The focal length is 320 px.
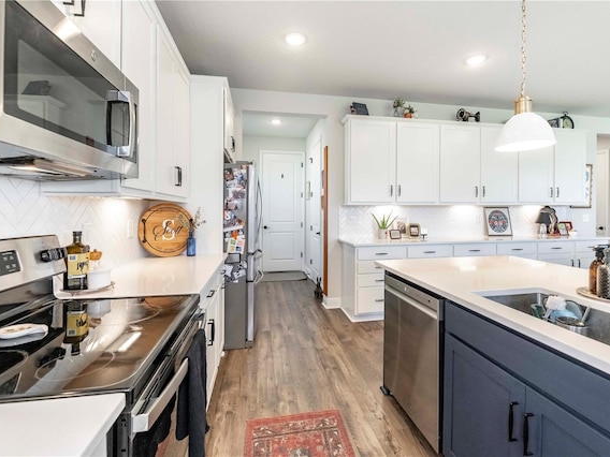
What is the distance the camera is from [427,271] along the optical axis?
1.91m

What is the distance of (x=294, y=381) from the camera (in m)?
2.39

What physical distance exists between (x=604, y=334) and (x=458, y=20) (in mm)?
2303

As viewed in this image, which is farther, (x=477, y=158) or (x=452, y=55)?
(x=477, y=158)

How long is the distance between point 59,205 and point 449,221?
4207 mm

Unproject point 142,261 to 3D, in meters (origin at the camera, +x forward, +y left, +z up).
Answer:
(2.35, 1.15, -0.23)

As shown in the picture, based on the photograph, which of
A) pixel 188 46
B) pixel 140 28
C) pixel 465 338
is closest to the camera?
pixel 465 338

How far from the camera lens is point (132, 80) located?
1.53 meters

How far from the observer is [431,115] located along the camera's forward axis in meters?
4.25

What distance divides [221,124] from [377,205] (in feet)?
6.88

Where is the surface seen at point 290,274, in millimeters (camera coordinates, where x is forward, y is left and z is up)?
(6359, 271, -893)

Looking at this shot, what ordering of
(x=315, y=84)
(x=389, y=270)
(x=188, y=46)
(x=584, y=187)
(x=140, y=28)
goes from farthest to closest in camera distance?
1. (x=584, y=187)
2. (x=315, y=84)
3. (x=188, y=46)
4. (x=389, y=270)
5. (x=140, y=28)

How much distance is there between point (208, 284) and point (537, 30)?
3.10 meters

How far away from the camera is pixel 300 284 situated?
544 centimetres

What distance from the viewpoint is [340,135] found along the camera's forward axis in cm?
407

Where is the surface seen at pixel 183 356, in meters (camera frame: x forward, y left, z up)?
(1.13, 0.41, -0.44)

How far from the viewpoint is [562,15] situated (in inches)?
90.8

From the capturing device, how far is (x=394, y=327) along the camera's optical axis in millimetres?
2005

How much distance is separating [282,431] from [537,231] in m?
4.47

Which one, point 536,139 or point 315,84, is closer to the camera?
point 536,139

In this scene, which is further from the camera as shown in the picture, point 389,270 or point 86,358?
point 389,270

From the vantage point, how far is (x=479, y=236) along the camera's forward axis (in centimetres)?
437

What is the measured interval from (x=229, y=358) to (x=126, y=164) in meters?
1.99
